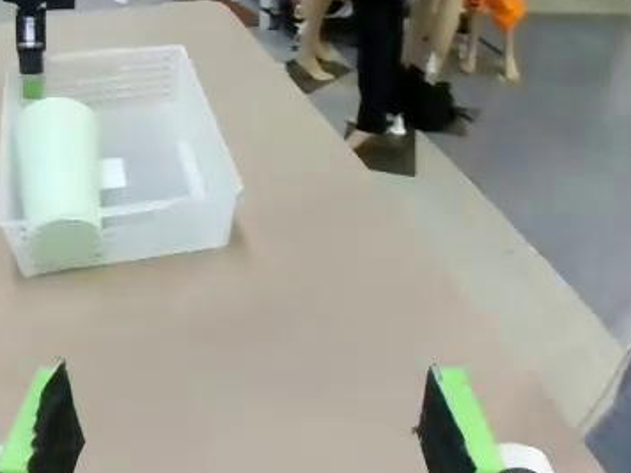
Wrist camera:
- How far from the camera would you say the surface at <493, 342> is?
- Maybe 21.1 inches.
- Quick one: depth of the surface at <339, 57>?
- Roughly 115.4 inches from the viewpoint.
- Distance of the surface at <378, 445> relative to the surface at <623, 133>?
- They're about 107.8 inches apart.
- need distance the surface at <169, 158> to the surface at <584, 131>
- Straight line: 96.3 inches.
- The surface at <623, 133> is how far from the camera?
- The camera is 107.5 inches from the surface at <623, 133>.
- quick q: the surface at <584, 131> under 240 inches from the cam?
- Yep
- Who is nearer to the camera, the surface at <452, 300> or the surface at <169, 158>?
- The surface at <452, 300> sits closer.
